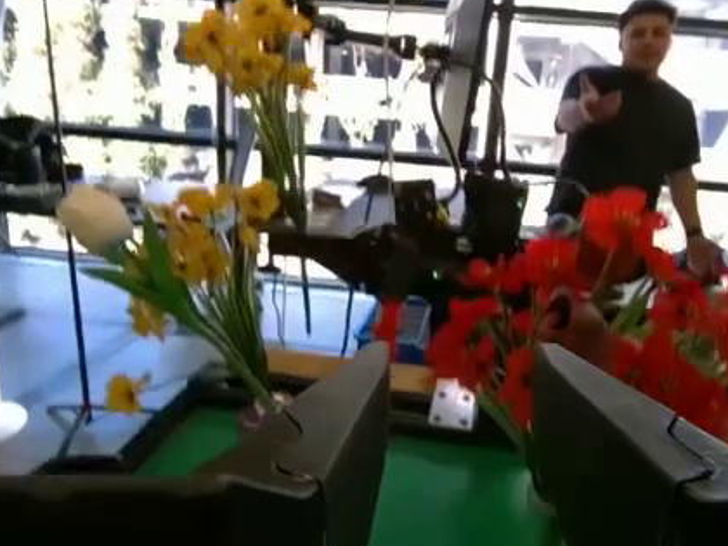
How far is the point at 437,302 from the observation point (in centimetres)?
51.2

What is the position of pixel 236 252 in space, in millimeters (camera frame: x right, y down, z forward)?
(-103, -17, 472)

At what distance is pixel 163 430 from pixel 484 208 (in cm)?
40.8

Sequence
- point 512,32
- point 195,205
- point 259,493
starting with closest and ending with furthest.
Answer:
point 259,493, point 195,205, point 512,32

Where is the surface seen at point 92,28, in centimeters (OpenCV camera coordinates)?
(-150.9, -136.8, 324.7)

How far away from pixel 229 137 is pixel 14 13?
53.04 inches

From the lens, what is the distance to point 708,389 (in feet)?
0.777

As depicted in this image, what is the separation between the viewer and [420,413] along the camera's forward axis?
663 mm

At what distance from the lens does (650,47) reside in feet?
5.337

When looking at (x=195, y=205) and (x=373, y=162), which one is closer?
(x=195, y=205)

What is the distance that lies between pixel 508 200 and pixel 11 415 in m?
2.114

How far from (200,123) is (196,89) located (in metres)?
0.191

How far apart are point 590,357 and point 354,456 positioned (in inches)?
6.66

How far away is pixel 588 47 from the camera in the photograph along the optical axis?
2.886 m

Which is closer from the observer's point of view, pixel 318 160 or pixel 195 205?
pixel 195 205

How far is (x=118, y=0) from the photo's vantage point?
3178 millimetres

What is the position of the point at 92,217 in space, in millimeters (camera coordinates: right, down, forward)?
(-177, -37, 385)

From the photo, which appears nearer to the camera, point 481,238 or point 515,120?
point 481,238

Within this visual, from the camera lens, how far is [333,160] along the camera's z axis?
10.324 feet

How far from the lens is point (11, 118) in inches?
93.03

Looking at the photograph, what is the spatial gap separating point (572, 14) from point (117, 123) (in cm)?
263.7

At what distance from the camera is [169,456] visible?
0.587 metres

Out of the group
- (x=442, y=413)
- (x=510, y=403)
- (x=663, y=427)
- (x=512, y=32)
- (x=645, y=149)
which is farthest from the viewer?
(x=512, y=32)
